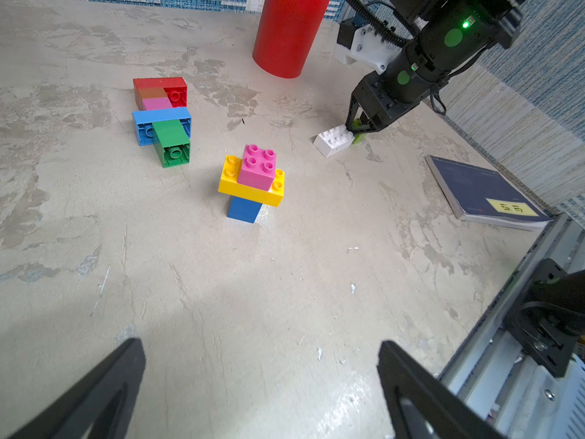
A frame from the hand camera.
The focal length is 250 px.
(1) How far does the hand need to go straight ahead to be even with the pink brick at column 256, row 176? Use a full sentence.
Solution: Only counting the approach direction, the pink brick at column 256, row 176 is forward of the fingertip plane by 14.6 cm.
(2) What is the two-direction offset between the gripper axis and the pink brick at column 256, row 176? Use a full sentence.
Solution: The in-plane displacement between the gripper axis and the pink brick at column 256, row 176 amounts to 0.7 cm left and 1.6 cm up.
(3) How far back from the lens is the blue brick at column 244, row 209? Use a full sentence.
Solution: Measured from the camera, the blue brick at column 244, row 209 is 26.2 cm away.
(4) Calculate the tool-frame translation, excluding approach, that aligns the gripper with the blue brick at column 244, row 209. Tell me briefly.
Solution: It's 2.1 cm left and 2.8 cm down.
